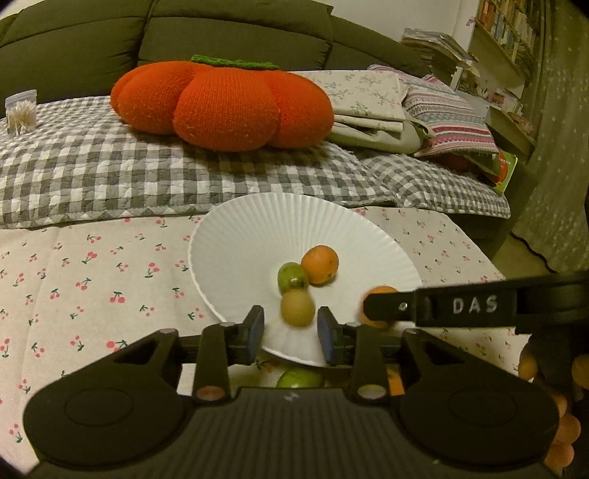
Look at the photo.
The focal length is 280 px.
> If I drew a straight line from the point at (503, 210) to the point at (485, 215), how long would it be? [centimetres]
Approximately 10.7 cm.
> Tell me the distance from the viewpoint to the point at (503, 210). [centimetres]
Estimated at 64.8 cm.
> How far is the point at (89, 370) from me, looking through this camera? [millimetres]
That's 57 mm.
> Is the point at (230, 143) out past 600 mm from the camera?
No.
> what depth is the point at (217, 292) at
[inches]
Around 7.4 in.
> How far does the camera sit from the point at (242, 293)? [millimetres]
That's 209 mm.
